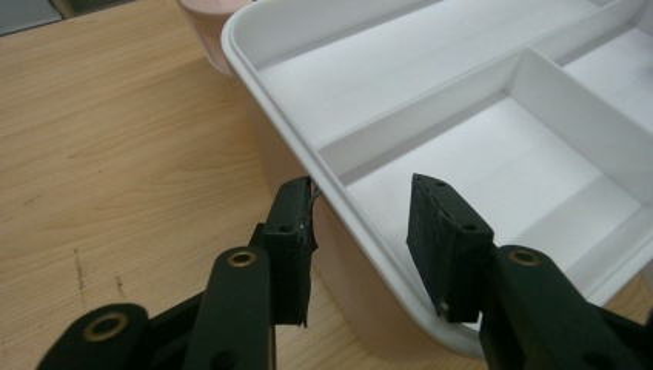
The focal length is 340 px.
**please estimate depth for the spot at (74, 53)
(A) 12.4 inches
(B) 54.4 inches
(C) 20.3 inches
(D) 33.2 inches**
A

**From this vantage point, how far off is the spot at (401, 178)?
(A) 5.7 inches
(B) 11.3 inches**
A

**Looking at this photo, what's the depth of the spot at (430, 298)?
(A) 1.8 inches
(B) 1.0 inches
(C) 3.2 inches
(D) 0.6 inches**
C

**Estimate depth: the spot at (190, 262).
(A) 4.1 inches
(B) 8.6 inches**
B

